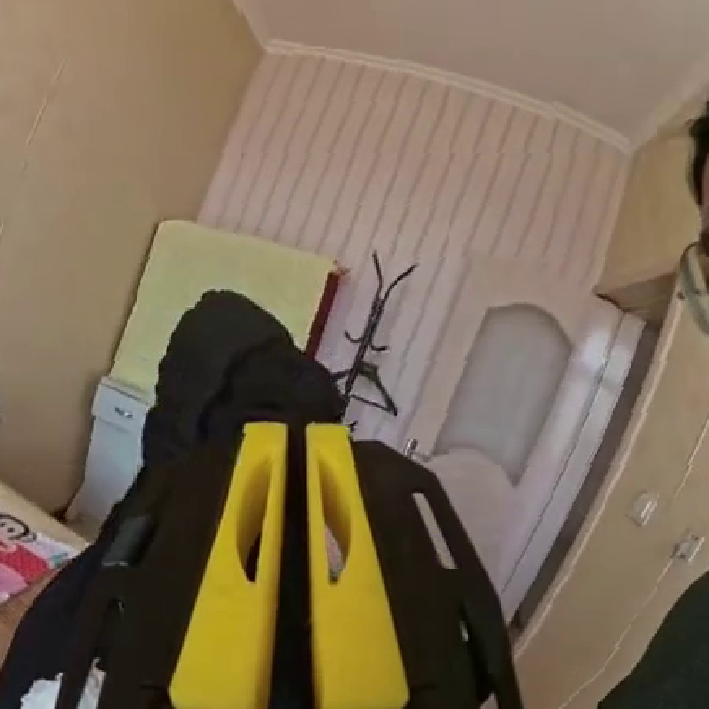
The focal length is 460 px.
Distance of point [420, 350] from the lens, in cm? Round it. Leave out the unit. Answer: 218
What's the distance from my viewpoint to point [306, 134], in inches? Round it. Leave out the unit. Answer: 91
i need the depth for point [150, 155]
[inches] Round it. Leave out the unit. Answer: 73
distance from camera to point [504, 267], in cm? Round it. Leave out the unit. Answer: 220
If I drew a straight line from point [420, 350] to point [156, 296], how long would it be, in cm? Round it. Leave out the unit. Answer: 127
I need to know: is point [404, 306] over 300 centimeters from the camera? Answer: No.
